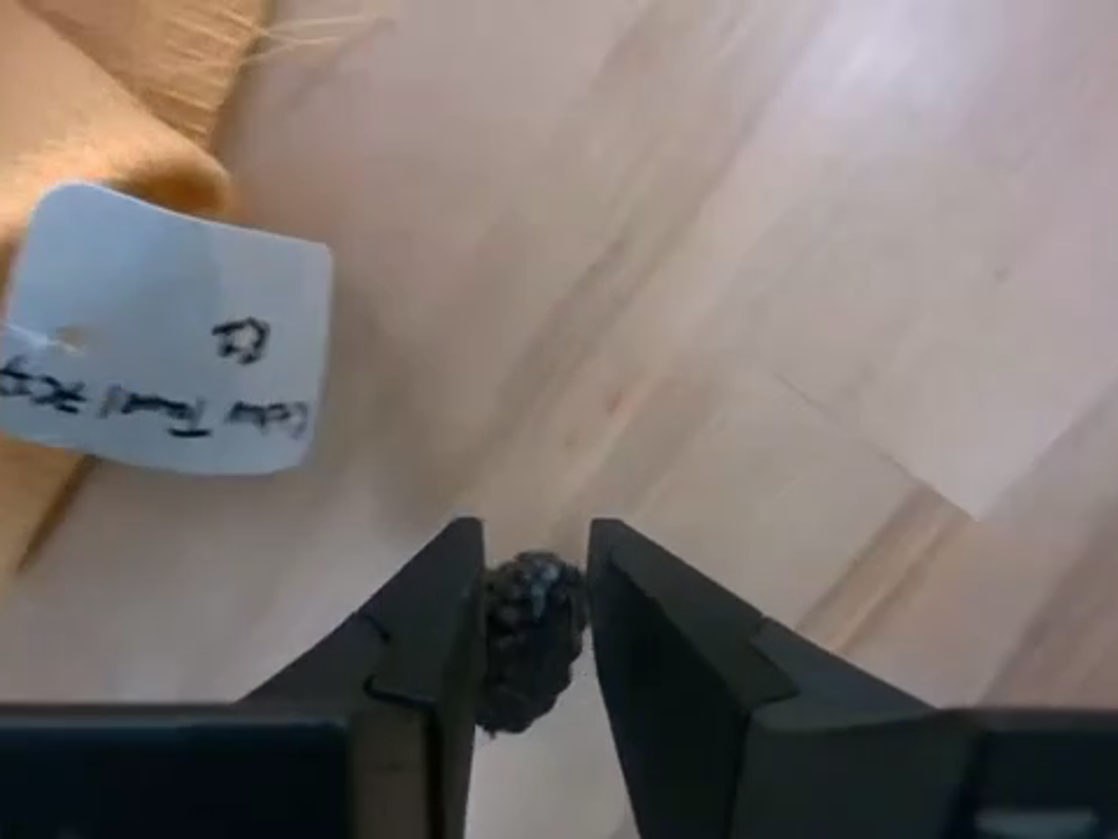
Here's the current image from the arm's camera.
The estimated width of the white tag is 4.5 cm.
